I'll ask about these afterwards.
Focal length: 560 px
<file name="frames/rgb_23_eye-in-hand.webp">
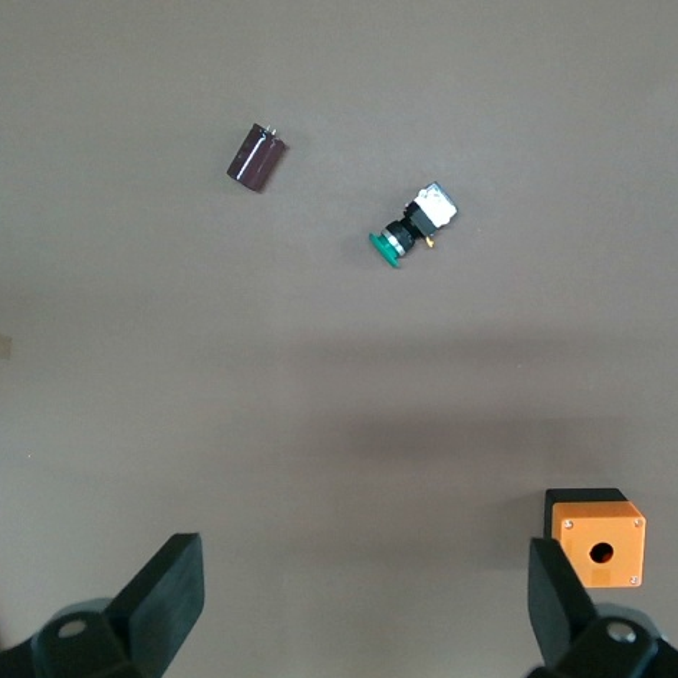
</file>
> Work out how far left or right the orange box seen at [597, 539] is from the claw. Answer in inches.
right by 7.4
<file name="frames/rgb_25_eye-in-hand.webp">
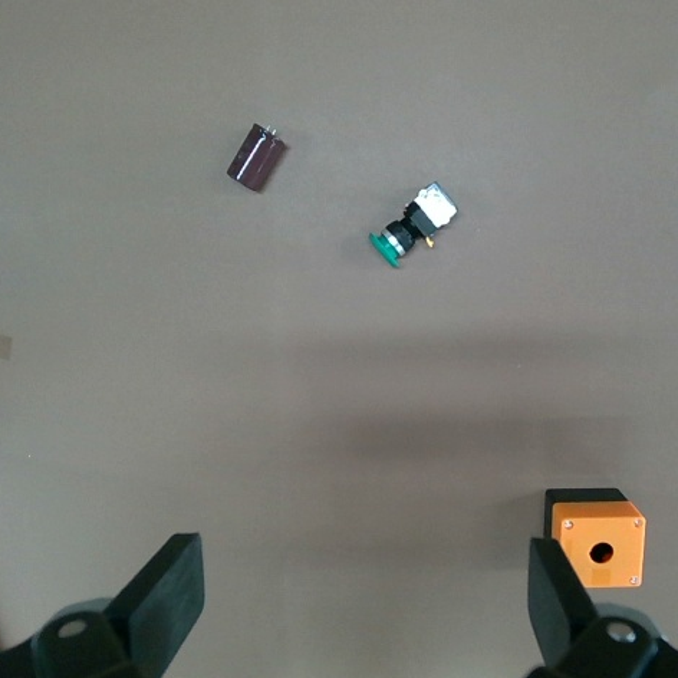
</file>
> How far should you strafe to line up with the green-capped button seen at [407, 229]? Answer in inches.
right by 0.6
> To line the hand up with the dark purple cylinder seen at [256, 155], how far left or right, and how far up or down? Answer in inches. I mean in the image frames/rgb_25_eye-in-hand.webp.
left by 4.6, up by 7.4
